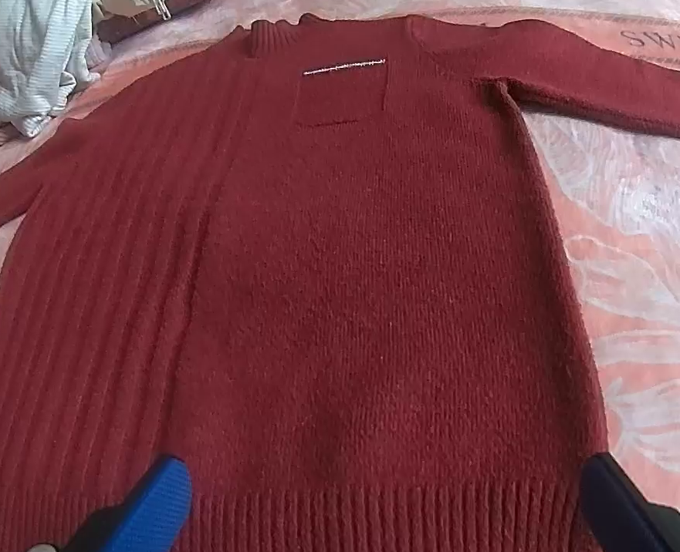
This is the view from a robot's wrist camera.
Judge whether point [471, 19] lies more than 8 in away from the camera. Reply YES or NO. YES
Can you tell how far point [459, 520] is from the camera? 190 mm
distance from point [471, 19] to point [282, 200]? 362 mm
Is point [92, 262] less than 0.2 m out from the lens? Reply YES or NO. NO
